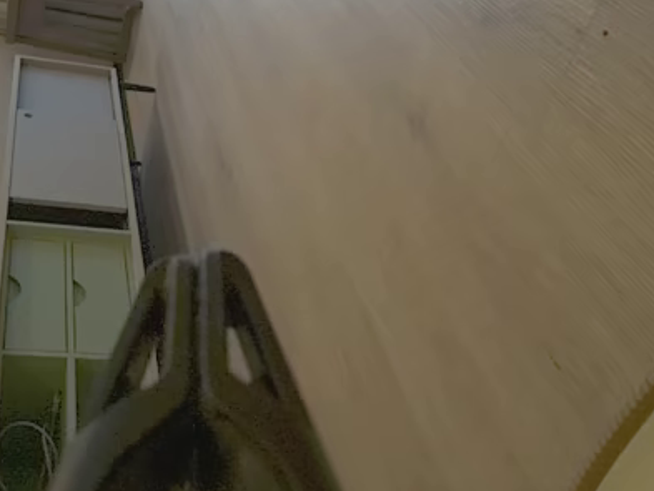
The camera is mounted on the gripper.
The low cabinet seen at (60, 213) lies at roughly 2.06 m from the camera.
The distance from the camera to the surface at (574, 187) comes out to 0.80 m.
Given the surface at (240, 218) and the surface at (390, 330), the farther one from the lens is the surface at (240, 218).
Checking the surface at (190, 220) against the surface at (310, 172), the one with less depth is the surface at (310, 172).
